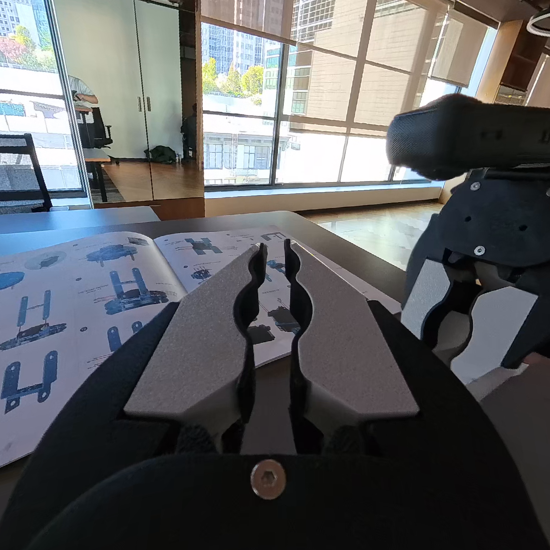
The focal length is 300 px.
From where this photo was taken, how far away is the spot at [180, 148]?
264.6 cm
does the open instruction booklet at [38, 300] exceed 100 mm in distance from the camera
yes
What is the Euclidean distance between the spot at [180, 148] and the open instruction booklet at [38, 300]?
270.4 cm
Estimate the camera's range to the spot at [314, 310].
9.2 cm
